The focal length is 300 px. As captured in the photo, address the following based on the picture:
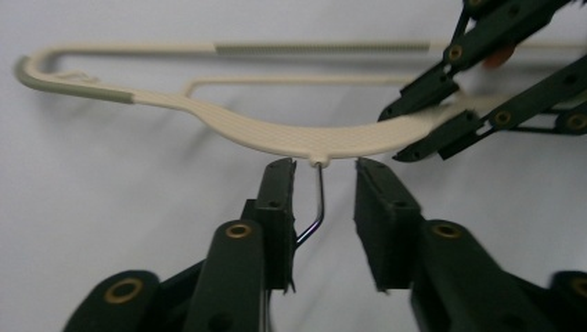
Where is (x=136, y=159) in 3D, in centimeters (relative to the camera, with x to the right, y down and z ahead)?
(-10.0, -0.4, 19.0)

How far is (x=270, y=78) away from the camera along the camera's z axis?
214mm

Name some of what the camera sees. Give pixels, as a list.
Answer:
- hook (319,201)
- hanger (291,139)

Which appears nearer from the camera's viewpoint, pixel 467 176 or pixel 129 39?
pixel 467 176

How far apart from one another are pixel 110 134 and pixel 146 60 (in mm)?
66

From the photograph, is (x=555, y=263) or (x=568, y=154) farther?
(x=568, y=154)

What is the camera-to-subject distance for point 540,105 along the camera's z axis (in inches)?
4.48

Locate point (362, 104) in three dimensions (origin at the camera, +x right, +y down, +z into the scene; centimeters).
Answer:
(4.7, -4.2, 20.6)

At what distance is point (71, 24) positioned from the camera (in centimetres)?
24.1

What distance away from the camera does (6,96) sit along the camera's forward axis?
21.1 cm

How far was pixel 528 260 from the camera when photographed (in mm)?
162

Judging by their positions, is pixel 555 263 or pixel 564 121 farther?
pixel 555 263

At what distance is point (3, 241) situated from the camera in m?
0.169

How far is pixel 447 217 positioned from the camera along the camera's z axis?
17.2 cm

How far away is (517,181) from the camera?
18.1 cm

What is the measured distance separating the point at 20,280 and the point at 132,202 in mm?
66

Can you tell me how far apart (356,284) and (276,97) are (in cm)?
12.9

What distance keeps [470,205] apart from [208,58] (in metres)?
0.203
